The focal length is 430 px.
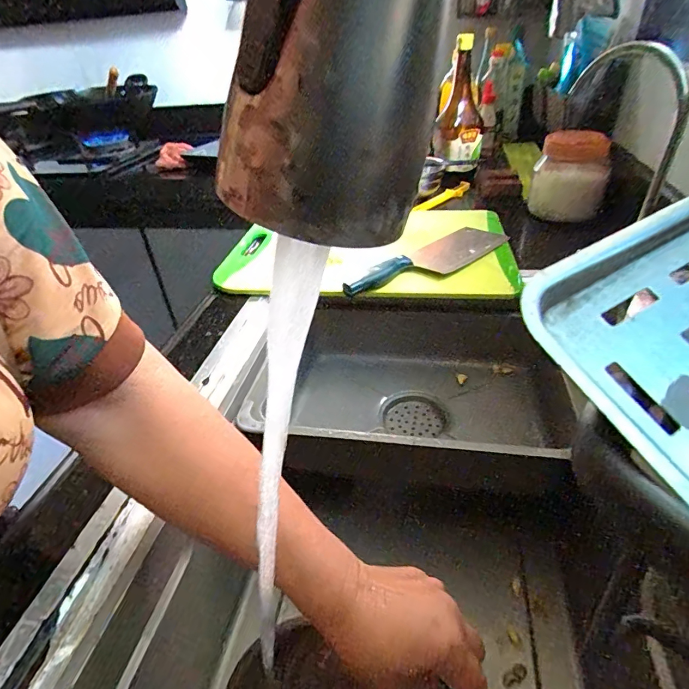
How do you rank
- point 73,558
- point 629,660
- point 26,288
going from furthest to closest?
point 629,660 > point 73,558 > point 26,288

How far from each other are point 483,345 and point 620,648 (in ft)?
1.124

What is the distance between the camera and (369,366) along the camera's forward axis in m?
0.634

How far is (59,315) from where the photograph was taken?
22.3 cm

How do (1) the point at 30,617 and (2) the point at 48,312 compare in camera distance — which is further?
(1) the point at 30,617

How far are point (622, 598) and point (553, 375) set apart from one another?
25.8 cm

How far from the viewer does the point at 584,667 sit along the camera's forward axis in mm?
381

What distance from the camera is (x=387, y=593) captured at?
285mm

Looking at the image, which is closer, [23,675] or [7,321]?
[7,321]

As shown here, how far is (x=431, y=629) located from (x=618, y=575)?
0.701 ft

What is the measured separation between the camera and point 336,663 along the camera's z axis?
1.193 ft

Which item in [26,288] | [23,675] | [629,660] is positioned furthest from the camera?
[629,660]

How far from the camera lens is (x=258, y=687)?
0.360m

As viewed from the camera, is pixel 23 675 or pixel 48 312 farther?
pixel 23 675

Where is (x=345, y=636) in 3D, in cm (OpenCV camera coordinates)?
(0.1, 18.2, 27.0)

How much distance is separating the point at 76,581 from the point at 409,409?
392mm

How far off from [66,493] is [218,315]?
320mm

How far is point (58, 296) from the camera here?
0.723 feet

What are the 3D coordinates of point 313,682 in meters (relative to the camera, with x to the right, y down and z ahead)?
(-0.026, 0.281, 0.361)

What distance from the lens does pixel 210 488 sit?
0.266 m

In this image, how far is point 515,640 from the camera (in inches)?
16.34

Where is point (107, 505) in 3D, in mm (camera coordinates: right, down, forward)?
(-184, 125, 335)

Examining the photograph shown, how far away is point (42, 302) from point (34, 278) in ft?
0.039
